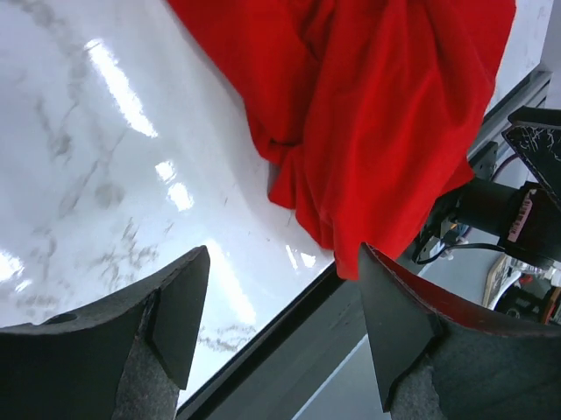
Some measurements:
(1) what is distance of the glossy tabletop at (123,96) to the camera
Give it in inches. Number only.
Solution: 6.0
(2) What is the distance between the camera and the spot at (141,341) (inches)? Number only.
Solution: 3.2
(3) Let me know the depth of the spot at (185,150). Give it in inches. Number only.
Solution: 7.2
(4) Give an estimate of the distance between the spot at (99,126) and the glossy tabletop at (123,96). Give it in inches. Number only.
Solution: 0.7
